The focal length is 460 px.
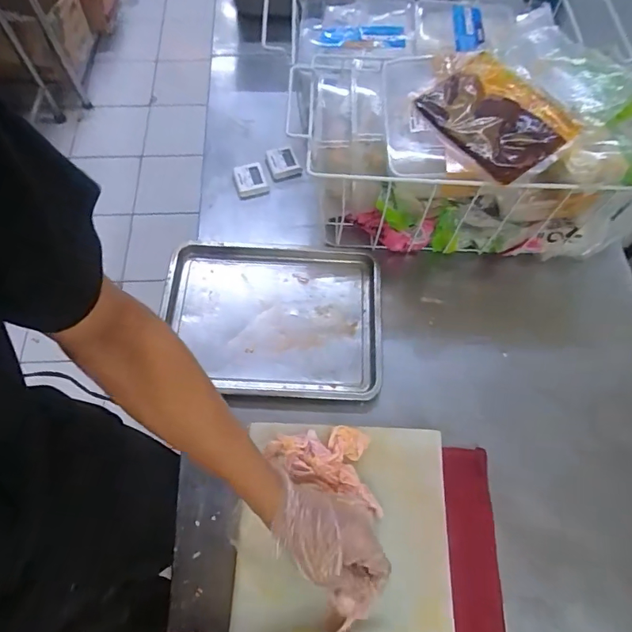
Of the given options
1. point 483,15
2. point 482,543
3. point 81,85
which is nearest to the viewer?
point 482,543

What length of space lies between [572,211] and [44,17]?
2155 mm

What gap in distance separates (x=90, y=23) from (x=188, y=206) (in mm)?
1144

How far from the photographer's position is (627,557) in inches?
21.09

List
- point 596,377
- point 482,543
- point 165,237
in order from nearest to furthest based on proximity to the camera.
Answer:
point 482,543, point 596,377, point 165,237

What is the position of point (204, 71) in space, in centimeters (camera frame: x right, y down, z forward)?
(-49.0, -107.6, 200.5)

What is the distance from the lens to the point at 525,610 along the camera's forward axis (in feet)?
1.772

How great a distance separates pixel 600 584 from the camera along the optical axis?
0.536 m

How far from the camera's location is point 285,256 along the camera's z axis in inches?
28.52

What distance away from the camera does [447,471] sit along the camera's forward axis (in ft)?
1.938

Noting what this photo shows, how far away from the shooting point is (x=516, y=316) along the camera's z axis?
0.689 m

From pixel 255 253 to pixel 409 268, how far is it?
0.245 m

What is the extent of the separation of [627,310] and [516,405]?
0.692 feet

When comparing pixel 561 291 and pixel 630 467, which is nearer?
pixel 630 467

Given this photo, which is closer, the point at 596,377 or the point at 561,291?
the point at 596,377

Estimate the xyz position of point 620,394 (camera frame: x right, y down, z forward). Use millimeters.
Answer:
(408, 104, 609)

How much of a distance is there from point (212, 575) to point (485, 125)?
2.110ft

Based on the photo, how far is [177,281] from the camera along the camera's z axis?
0.712 m

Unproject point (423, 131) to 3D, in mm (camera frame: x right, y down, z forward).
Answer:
(138, -237, 587)

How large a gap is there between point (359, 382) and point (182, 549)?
1.005 ft

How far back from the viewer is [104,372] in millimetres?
388

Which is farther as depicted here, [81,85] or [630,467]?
[81,85]

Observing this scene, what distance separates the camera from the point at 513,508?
1.937 feet
